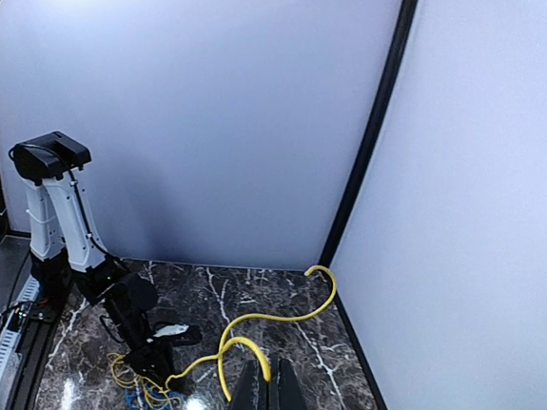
Q1. Measure how far the surface at column 319, row 261 and the surface at column 527, row 220 are from each other. Use m.
A1. 0.714

Q2. For the surface at column 527, row 220 and the surface at column 283, row 400, whose distance to the camera is larger?
A2. surface at column 527, row 220

Q3. Not the pixel distance, the real one: how far is the surface at column 283, row 400 from the surface at column 448, row 317 (m)?
A3. 0.569

Q4. Depth order question: does the surface at column 317, row 325 come after the surface at column 448, row 317 going away from the camera? (yes/no)
A4. Yes.

Q5. From the camera's point of view, is the surface at column 319, row 261 or the surface at column 258, row 172 farther away?
A5. surface at column 319, row 261

Q6. Roughly how far is the surface at column 369, row 41 from the surface at column 317, row 325 in the actual scene (m)?
A6. 0.724

Q7. At what distance from the camera does the surface at column 369, row 41 appear (m)?
A7. 0.713

